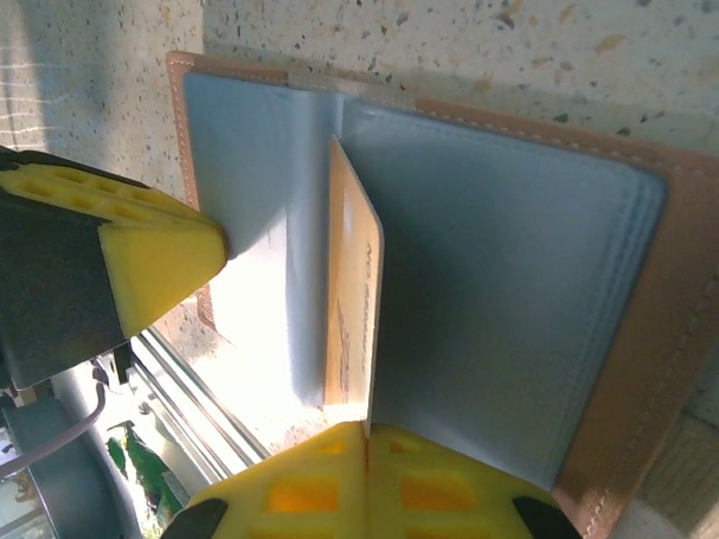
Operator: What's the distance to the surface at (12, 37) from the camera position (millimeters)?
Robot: About 302 millimeters
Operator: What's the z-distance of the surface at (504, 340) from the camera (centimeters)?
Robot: About 9.2 centimeters
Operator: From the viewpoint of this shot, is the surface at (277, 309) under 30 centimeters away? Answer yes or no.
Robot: Yes
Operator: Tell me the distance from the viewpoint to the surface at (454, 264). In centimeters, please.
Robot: About 9.5 centimeters
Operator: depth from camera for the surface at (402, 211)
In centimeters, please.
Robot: About 10.2 centimeters
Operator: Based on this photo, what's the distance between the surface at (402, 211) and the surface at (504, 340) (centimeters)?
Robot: About 3.5 centimeters
